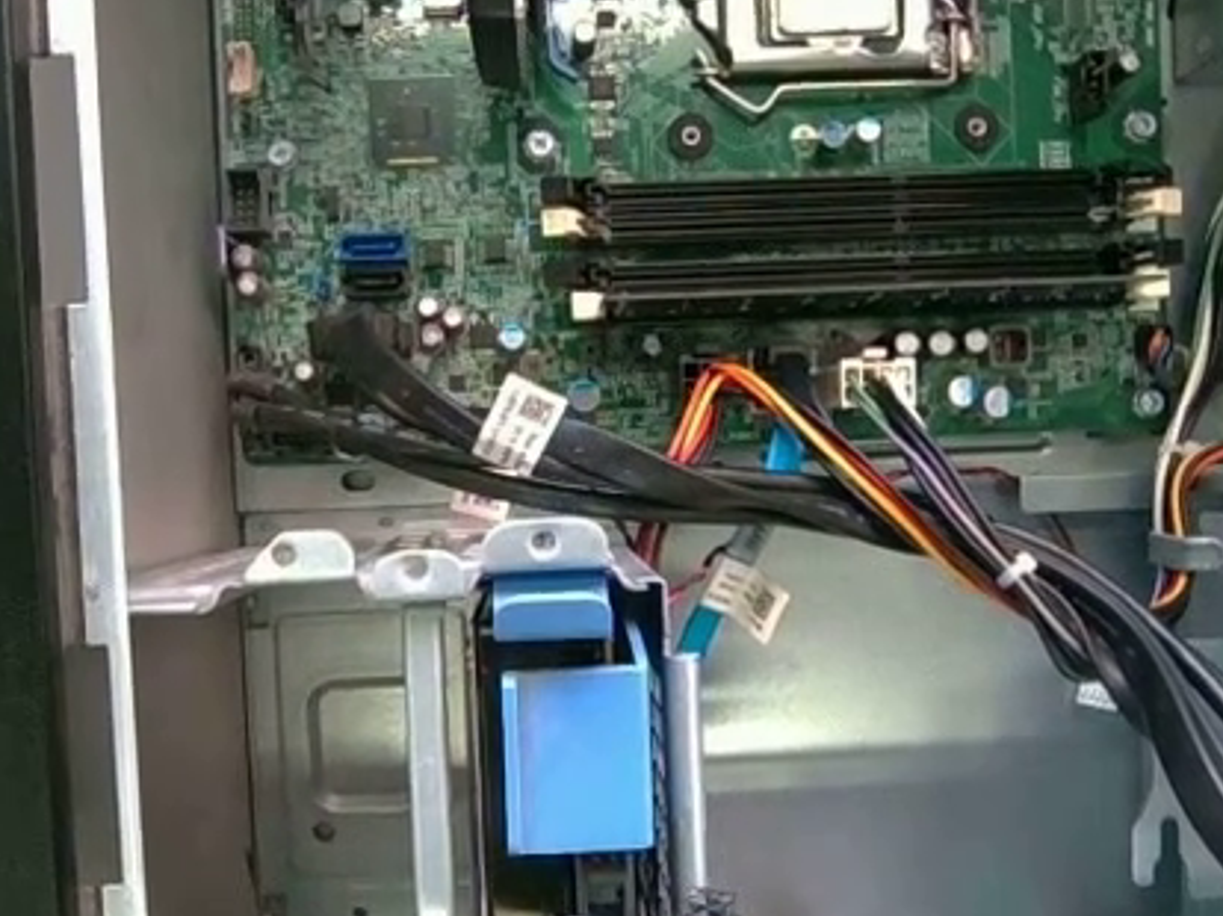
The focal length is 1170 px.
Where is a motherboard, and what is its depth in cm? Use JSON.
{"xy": [627, 87], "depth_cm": 30.0}
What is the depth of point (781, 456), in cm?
26.5
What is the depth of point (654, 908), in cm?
17.4
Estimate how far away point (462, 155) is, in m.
0.299
